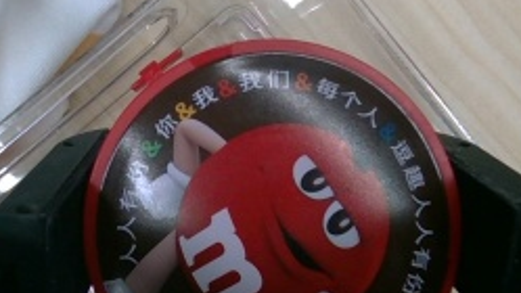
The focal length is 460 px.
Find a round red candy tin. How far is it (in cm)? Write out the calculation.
Position in the image: (270, 216)
Edges: (86, 209), (457, 209)
Apparent size = 457 - 86 = 371 px
Actual size: about 6.2 cm
Depth = focal length * actual size / apparent size = 460 * 6.2 / 371 = 7.7 cm
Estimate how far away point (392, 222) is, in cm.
7.5
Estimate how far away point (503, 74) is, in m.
0.197
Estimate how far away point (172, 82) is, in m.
0.076
